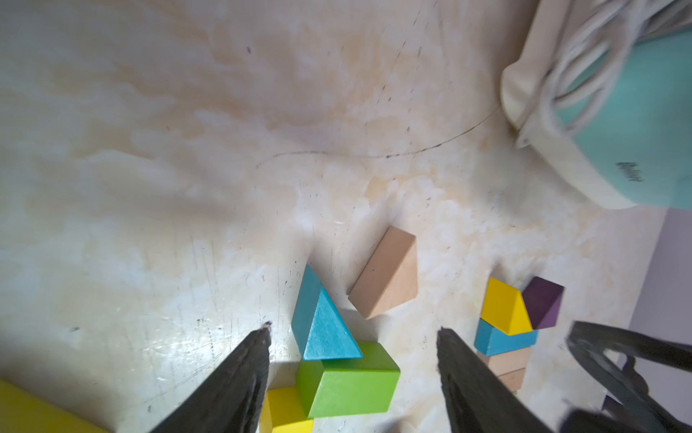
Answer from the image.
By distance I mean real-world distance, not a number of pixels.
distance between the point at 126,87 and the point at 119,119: 0.5 inches.
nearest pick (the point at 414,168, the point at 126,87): The point at 126,87.
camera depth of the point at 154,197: 4.5 inches.
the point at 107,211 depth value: 4.2 inches.
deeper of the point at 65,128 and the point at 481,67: The point at 481,67.
